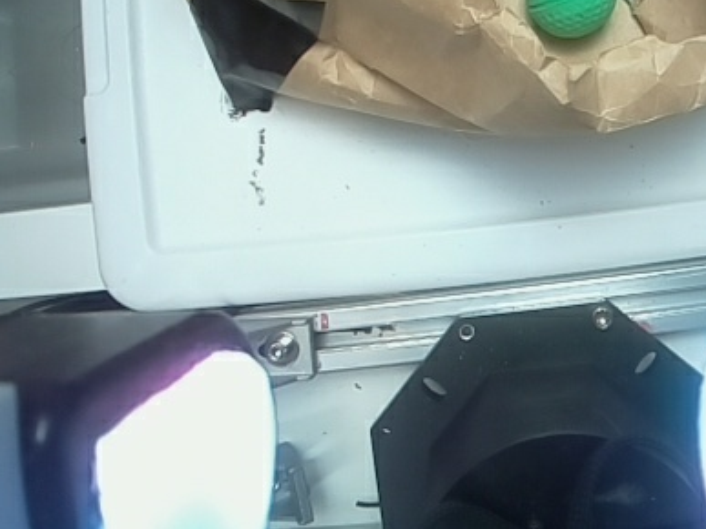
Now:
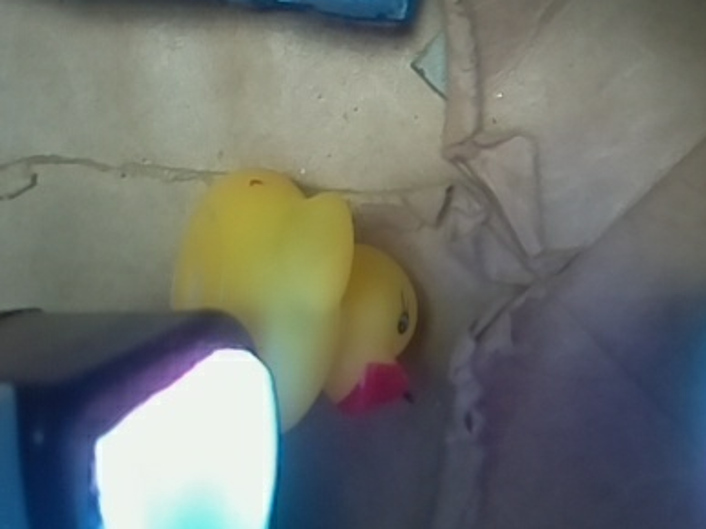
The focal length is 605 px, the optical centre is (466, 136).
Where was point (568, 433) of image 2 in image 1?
out of view
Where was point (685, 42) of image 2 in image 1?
out of view
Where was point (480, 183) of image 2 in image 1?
out of view
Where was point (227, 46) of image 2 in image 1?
out of view
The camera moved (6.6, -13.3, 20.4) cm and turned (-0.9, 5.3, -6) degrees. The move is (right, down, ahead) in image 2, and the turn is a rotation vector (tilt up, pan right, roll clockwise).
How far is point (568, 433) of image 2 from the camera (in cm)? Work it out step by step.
In image 1: out of view, so can't triangulate
Depth ≈ 8.8 cm
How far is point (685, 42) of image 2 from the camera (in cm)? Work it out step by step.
In image 1: out of view, so can't triangulate
Depth ≈ 8.9 cm
